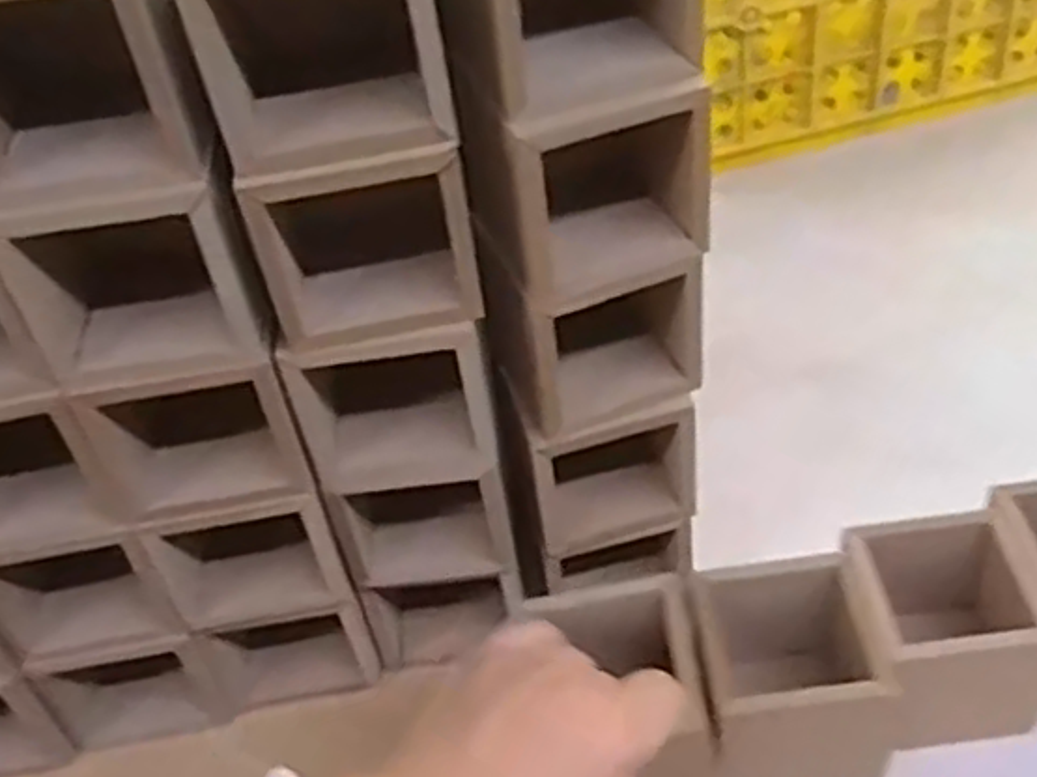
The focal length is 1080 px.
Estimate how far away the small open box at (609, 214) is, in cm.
33.7
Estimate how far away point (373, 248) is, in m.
0.310
